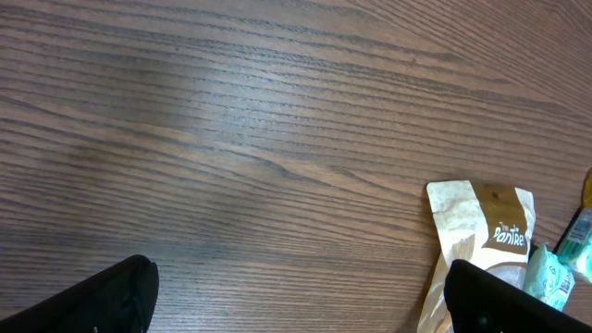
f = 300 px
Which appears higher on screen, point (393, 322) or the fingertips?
The fingertips are higher in the photo.
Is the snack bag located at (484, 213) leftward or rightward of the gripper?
I'm going with right.
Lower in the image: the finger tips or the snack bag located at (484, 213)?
The finger tips are lower in the image.
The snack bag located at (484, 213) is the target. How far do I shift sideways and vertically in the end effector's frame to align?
You'd move 16.3 centimeters right and 7.7 centimeters down.
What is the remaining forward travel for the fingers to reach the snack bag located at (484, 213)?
Approx. 14.4 centimeters.
